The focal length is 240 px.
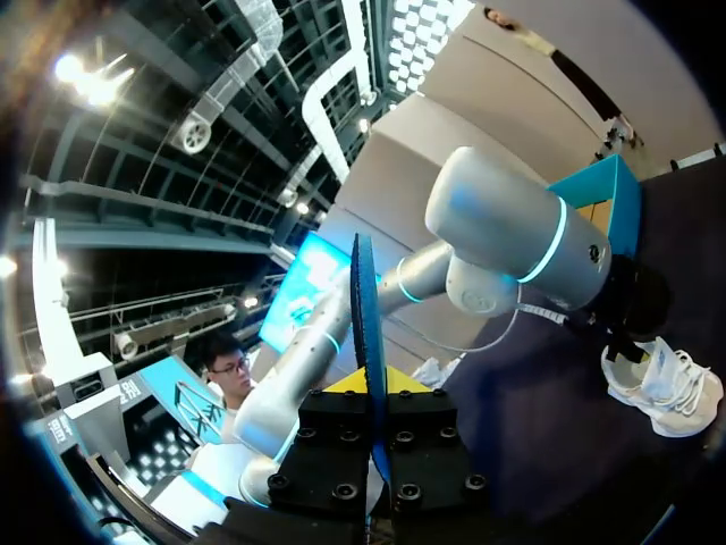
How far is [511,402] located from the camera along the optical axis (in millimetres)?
509

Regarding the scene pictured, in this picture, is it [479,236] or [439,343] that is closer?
[479,236]

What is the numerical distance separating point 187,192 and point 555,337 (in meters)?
7.706

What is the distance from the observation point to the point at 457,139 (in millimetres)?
1647

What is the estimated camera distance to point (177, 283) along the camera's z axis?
5674 millimetres

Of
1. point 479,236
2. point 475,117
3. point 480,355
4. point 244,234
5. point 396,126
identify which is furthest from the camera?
point 244,234

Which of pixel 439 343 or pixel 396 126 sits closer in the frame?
pixel 396 126

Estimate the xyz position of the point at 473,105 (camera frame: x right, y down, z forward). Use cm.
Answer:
(85.6, -157.5, 161.2)

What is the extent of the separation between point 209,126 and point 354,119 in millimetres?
5421

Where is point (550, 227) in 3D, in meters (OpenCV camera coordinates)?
(0.143, -0.043, 0.158)

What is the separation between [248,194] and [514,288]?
8.878 metres

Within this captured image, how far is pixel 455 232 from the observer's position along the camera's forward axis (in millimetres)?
194

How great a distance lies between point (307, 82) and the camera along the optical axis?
16.360 ft

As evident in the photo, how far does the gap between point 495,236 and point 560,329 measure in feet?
1.711

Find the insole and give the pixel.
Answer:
(363,308)

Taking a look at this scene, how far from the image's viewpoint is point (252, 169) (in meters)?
6.704

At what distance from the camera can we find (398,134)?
1548 mm

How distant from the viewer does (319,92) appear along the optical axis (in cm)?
500.9
